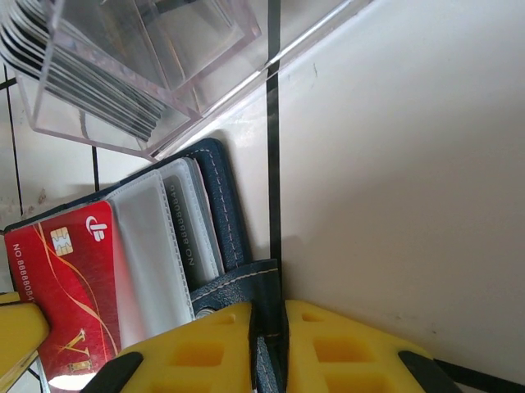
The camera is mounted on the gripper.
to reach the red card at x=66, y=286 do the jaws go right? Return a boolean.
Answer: false
